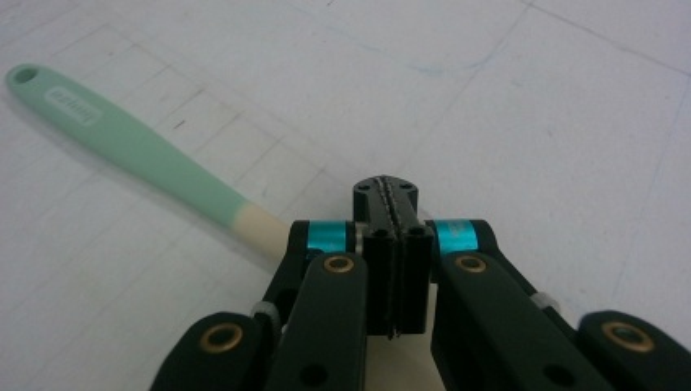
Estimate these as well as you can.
Give the depth of the spot at 484,189 relative to the camera. Report lengths in inches.
4.7 in
Estimate the camera's range to the spot at 277,274. Report lengths in inches.
3.0 in
Calculate the distance from the spot at 217,106 to the spot at 509,207. Report lengths in inches.
4.3 in
How far back from the lens is the spot at 217,106 in inches?
5.1 in
I'd like the distance from the camera to the spot at 497,227. Report lengths in inches.
4.4 in
Can you tell me whether the spot at 95,35 or the spot at 509,207 is closer to the camera?
the spot at 509,207
